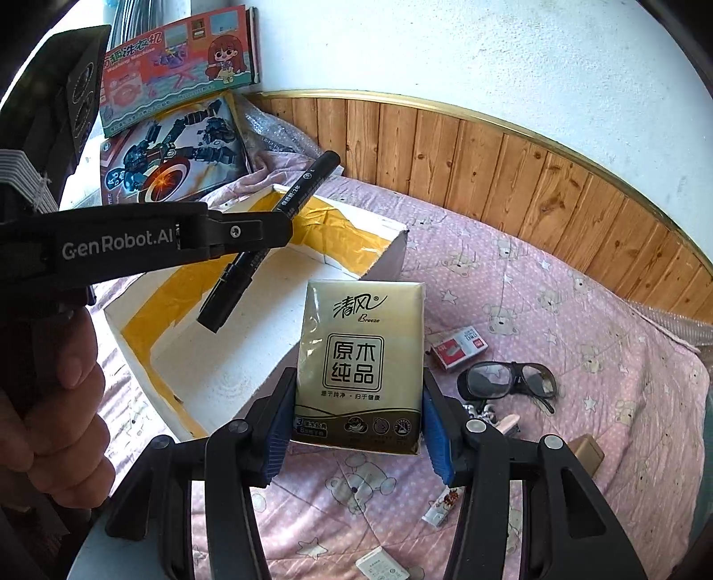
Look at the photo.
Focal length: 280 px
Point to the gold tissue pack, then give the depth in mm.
x=361, y=362, 106 millimetres
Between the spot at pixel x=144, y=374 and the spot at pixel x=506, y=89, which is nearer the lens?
I'd say the spot at pixel x=144, y=374.
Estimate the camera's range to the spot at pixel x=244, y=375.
Close to 303 millimetres.
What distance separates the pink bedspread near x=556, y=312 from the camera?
376 millimetres from the camera.
